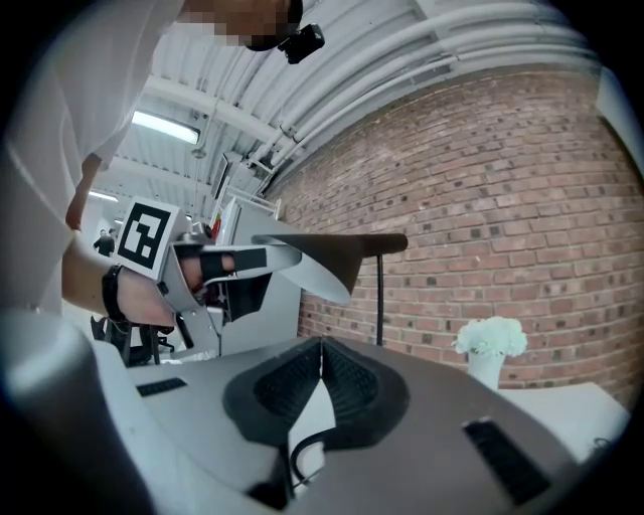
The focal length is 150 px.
From the viewpoint of this photo, the spot at (450, 197) is 53.8 cm away.
From the look of it, the spot at (331, 226) is 103.7 cm from the camera.
Seen from the camera, the spot at (196, 198) lies at a depth of 304.9 cm.
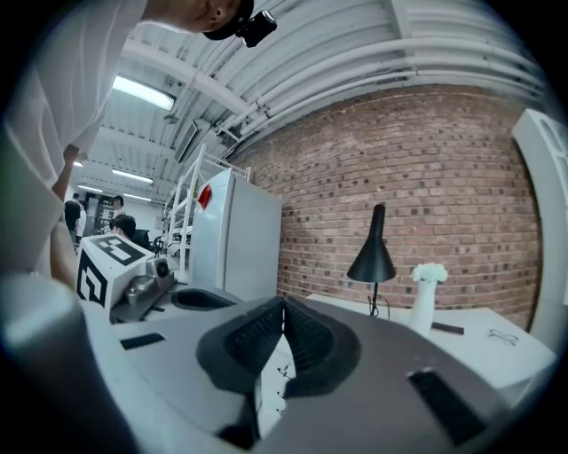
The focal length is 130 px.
From the viewpoint of this photo, the lamp at (374, 256) is 33.4 cm away.
From the look of it, the spot at (224, 203) is 71.0 cm from the camera.
Seen from the camera, the spot at (216, 196) lies at a depth of 78.0 cm.
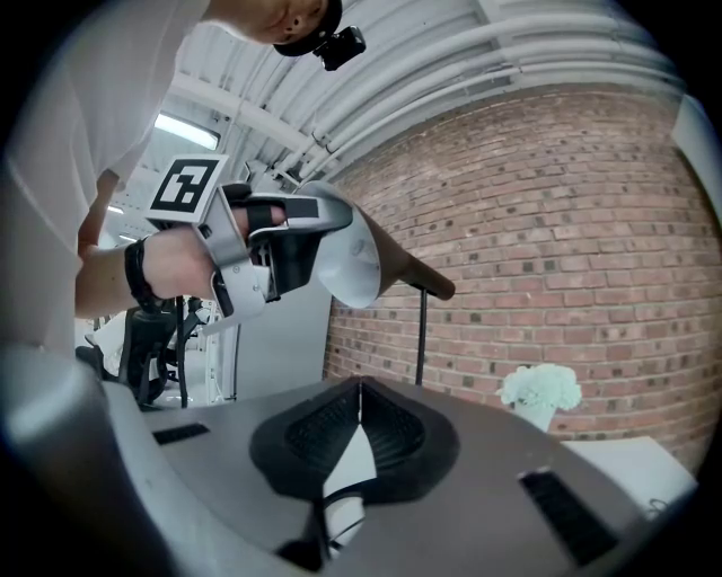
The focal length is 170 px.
From the viewpoint of this photo, the spot at (389, 394) is 7.9 cm away.
From the look of it, the spot at (254, 228) is 12.7 cm from the camera.
Seen from the camera, the spot at (292, 267) lies at a depth of 18.0 cm.
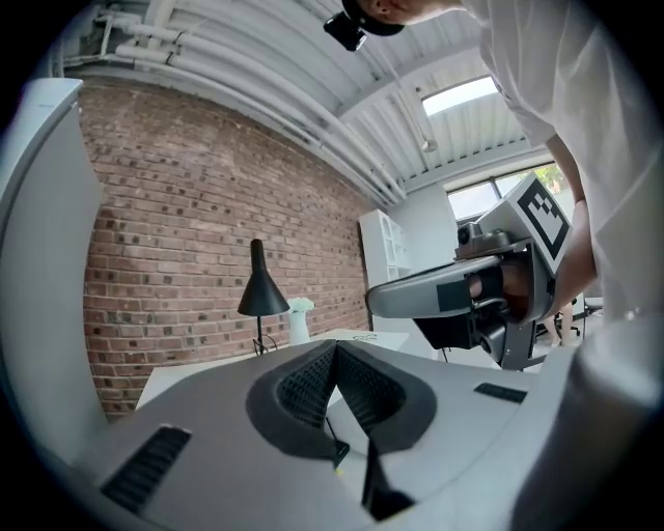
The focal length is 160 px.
From the viewpoint of this photo, the lamp at (261, 292) is 38.1 cm away.
From the look of it, the spot at (302, 177) is 135.7 cm from the camera.
Seen from the camera, the spot at (306, 180) lies at a depth of 139.3 cm.
